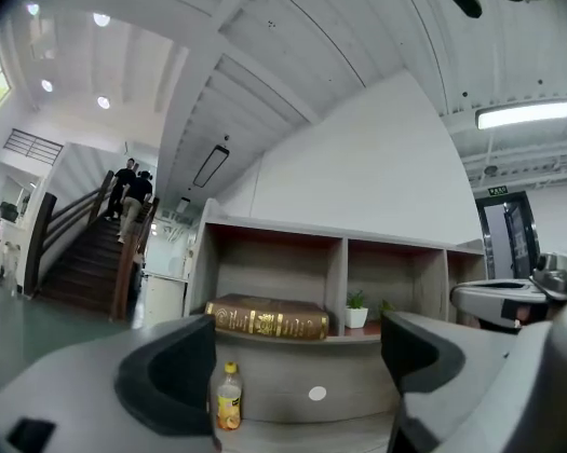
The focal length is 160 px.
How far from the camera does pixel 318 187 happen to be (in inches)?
47.94

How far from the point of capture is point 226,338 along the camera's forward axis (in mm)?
363

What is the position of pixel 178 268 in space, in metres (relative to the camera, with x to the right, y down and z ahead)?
(-1.188, 0.453, 1.649)

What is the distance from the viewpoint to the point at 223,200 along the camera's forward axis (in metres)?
3.032

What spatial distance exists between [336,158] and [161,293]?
197.4 centimetres

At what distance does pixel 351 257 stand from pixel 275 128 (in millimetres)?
1944

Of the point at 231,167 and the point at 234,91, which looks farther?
the point at 231,167

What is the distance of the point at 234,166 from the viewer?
2608 millimetres

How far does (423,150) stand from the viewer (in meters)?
0.677

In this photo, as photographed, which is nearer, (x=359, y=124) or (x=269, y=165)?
(x=359, y=124)

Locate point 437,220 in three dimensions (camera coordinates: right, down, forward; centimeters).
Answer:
(69.3, -3.8, 55.8)

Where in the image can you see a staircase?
(83,259)

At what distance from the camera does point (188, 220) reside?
4.733 meters

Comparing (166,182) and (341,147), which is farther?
(166,182)

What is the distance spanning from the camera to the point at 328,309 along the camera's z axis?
1.170 feet

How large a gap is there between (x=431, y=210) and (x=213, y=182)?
3.352 meters

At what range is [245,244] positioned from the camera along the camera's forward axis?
461mm

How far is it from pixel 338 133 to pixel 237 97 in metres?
1.164
